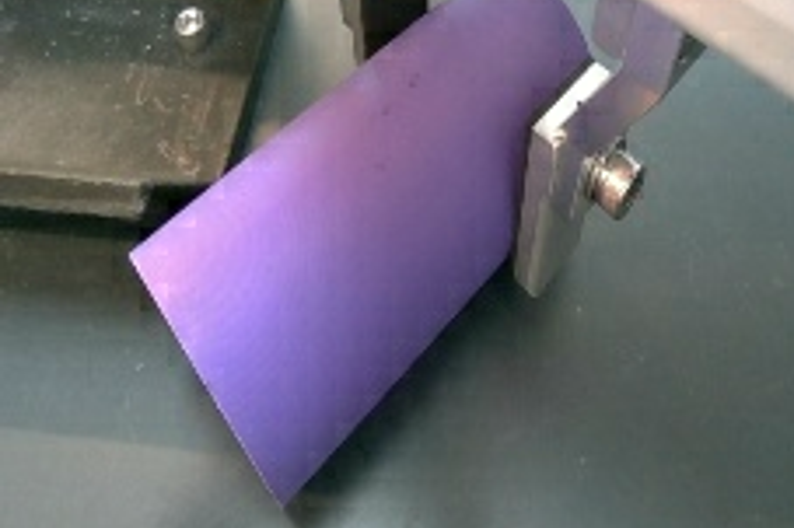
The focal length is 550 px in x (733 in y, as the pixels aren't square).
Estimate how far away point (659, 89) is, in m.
0.102
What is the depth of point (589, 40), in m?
0.194
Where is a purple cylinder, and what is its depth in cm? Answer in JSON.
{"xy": [306, 281], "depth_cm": 11.0}
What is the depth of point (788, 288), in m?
0.153
